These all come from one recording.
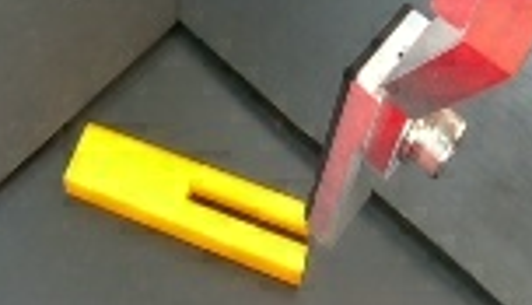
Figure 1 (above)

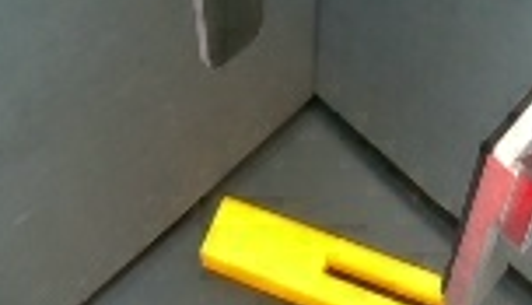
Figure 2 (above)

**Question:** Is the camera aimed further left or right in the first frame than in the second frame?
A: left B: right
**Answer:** B

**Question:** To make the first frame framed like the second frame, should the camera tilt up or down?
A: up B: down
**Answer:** A

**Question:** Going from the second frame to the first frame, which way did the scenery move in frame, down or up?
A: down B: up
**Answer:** B

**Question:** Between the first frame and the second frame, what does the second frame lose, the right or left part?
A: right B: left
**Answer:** A

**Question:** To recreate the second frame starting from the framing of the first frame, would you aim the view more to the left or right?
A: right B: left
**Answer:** B

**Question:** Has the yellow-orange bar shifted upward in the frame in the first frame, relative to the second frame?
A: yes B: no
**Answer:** A

